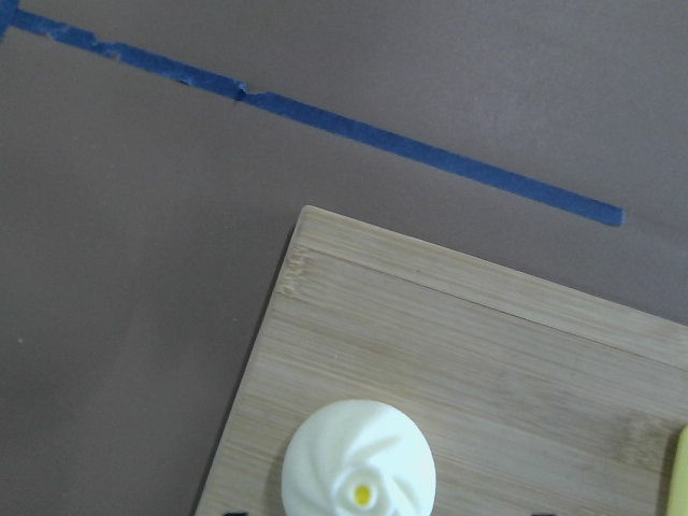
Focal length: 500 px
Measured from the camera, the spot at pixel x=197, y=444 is 23.3 centimetres away.
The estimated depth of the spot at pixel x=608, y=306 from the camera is 23.5 centimetres.
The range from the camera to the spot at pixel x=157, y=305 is 24.3 centimetres.
